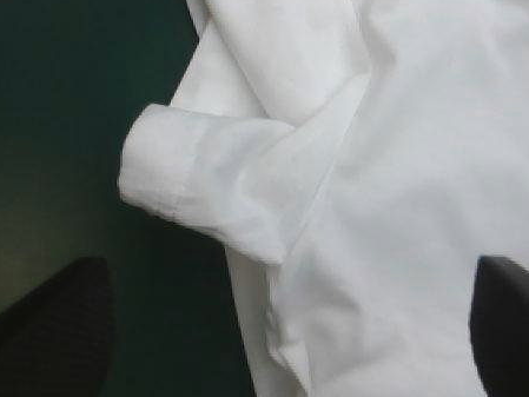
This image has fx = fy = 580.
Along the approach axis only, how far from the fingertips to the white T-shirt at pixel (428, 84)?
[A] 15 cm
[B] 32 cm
A

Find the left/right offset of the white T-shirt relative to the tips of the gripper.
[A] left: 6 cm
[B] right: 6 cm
B

